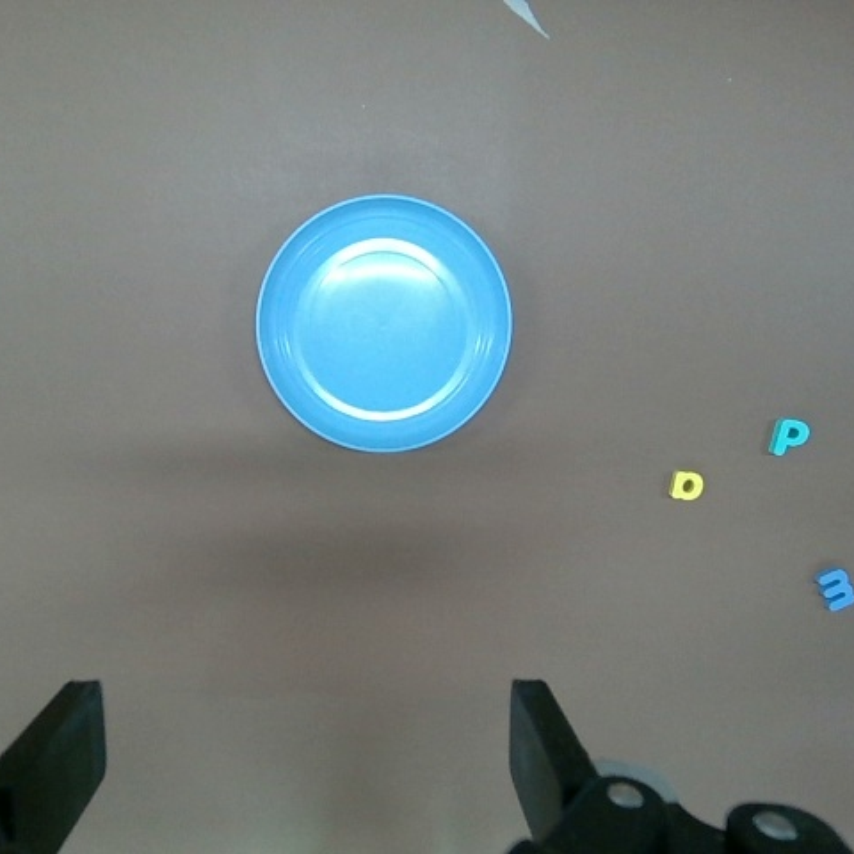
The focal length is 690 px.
Looking at the picture, what's the actual width of the blue plate in centimetres? Round it. Tell me briefly.
Answer: The width of the blue plate is 20 cm.
